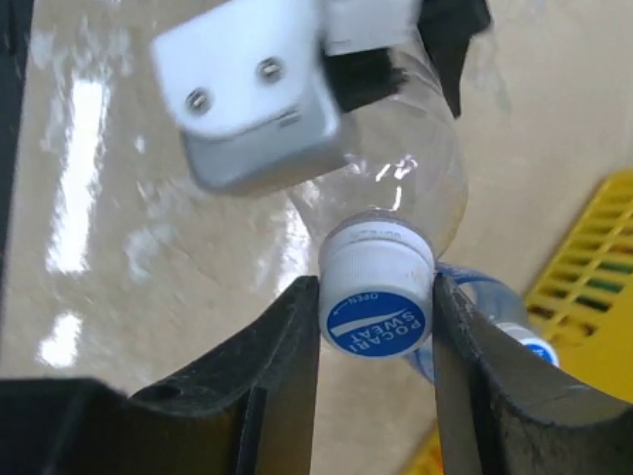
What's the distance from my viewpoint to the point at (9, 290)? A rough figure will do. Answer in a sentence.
Measured from the camera, the point at (9, 290) is 38 cm away.
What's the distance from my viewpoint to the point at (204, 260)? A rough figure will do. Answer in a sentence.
Measured from the camera, the point at (204, 260) is 40 cm away.
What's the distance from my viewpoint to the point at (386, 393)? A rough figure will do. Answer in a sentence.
Measured from the camera, the point at (386, 393) is 44 cm away.
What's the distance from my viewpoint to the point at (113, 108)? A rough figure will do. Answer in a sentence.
Measured from the camera, the point at (113, 108) is 38 cm away.
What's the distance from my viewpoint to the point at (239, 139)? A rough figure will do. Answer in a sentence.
Measured from the camera, the point at (239, 139) is 14 cm away.
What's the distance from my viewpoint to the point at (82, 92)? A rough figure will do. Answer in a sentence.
Measured from the camera, the point at (82, 92) is 37 cm away.
